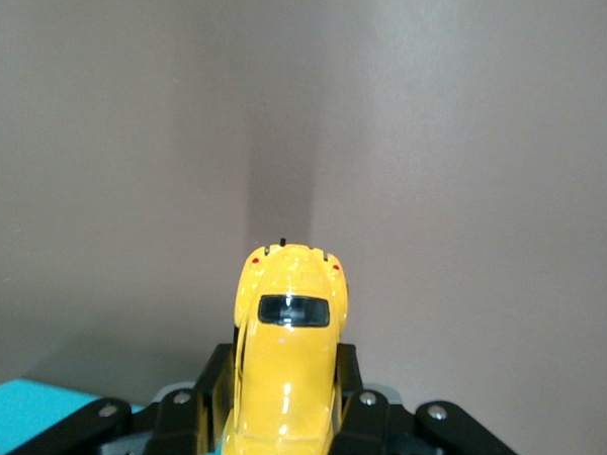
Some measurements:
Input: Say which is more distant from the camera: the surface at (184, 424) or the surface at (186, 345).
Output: the surface at (186, 345)
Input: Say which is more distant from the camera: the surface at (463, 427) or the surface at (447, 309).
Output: the surface at (447, 309)
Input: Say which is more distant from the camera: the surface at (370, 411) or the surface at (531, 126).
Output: the surface at (531, 126)
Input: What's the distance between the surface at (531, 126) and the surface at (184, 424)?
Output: 294 millimetres
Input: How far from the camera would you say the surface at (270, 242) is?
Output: 304 millimetres
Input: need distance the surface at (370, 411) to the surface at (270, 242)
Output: 203 millimetres
